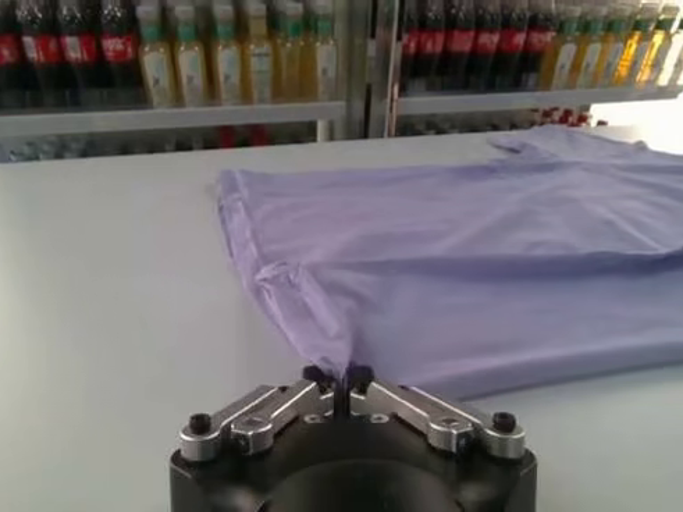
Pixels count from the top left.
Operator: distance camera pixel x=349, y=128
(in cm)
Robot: 106.2
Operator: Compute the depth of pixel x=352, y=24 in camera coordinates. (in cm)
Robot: 98.1
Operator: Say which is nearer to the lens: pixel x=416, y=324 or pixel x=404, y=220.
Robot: pixel x=416, y=324
